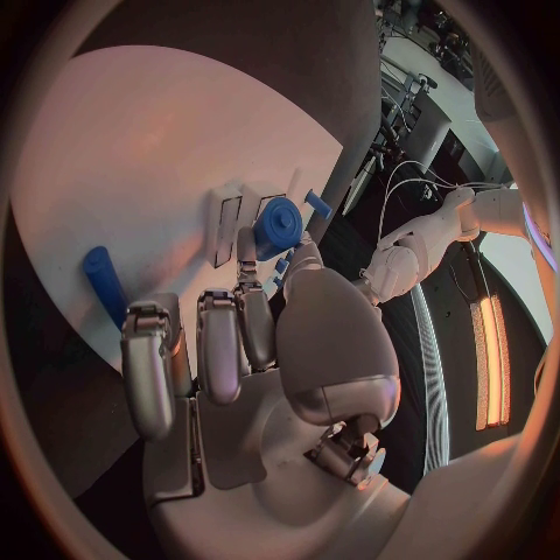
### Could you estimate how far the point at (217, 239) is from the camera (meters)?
That's 0.115 m.

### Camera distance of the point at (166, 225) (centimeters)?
Close to 8.2 cm.

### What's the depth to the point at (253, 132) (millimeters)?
94 mm, roughly.

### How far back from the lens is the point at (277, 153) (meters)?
Roughly 0.127 m from the viewpoint.

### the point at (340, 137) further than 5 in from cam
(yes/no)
yes

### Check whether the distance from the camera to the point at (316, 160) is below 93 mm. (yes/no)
no

